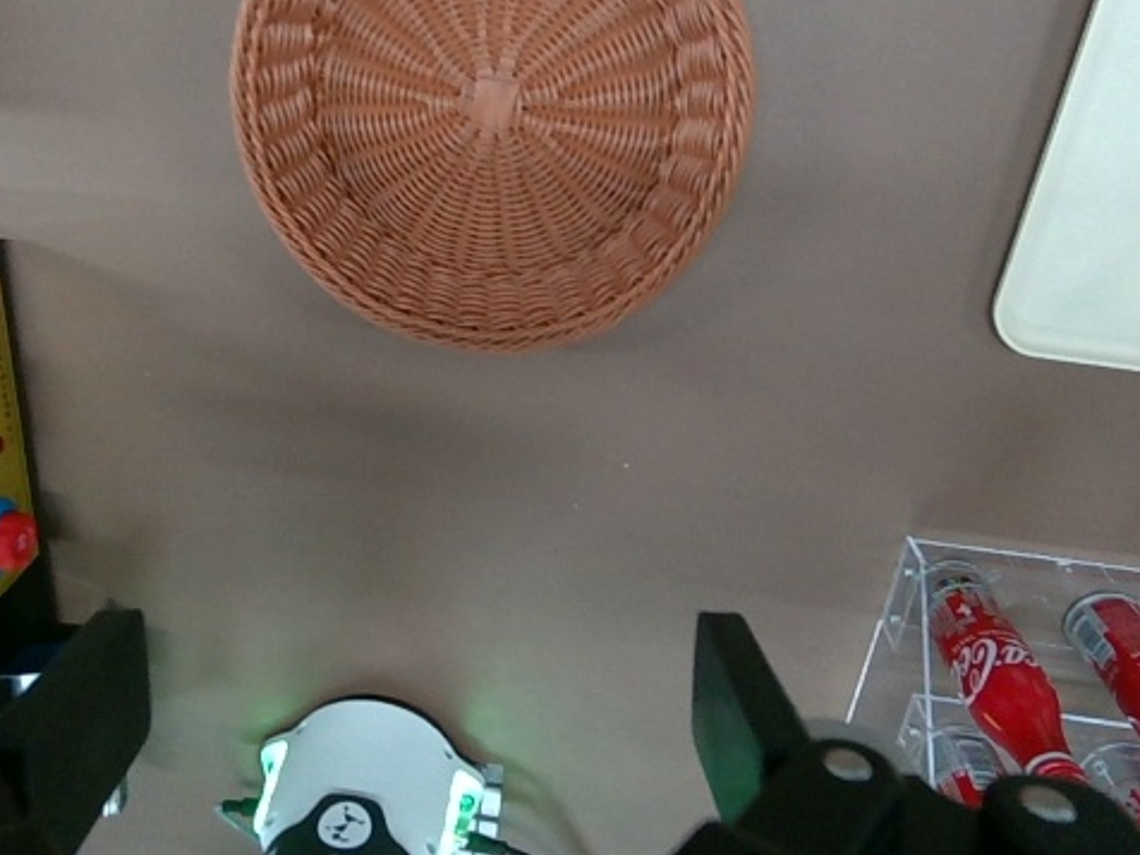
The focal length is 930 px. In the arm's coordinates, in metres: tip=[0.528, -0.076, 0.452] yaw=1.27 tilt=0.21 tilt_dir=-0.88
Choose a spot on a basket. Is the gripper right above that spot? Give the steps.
Basket: pixel (494, 58)
Going straight down, the gripper lands at: (554, 177)
Error right in the picture ≈ -0.036 m
Error up in the picture ≈ 0.070 m
Picture right, in the arm's axes = (cos(yaw), sin(yaw)) = (cos(1.27), sin(1.27)) = (0.296, 0.955)
Picture up, in the arm's axes = (-sin(yaw), cos(yaw)) = (-0.955, 0.296)
Move = error right × picture right + error up × picture up = -0.036 × (0.296, 0.955) + 0.070 × (-0.955, 0.296) = (-0.078, -0.014) m
Target = tip + move = (0.528, -0.076) + (-0.078, -0.014) = (0.450, -0.090) m
Length of the move = √((-0.078)² + (-0.014)²) = 0.079 m
Lined up (within 0.02 m)? 0.079 ≥ 0.02, so no
